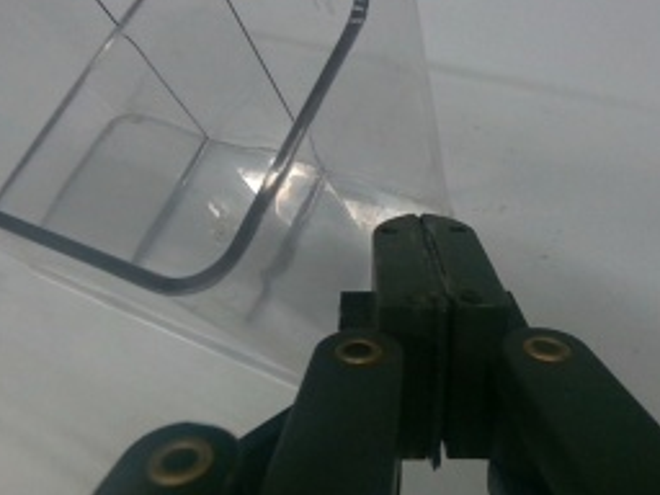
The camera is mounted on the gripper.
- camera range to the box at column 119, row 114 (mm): 202
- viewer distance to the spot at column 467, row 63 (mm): 168
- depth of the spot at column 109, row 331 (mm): 166
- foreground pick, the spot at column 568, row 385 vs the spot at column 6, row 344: spot at column 568, row 385
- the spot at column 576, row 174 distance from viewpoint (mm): 144
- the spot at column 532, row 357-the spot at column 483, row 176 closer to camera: spot at column 532, row 357
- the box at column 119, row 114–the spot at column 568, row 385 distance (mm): 183
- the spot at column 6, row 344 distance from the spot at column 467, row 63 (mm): 163
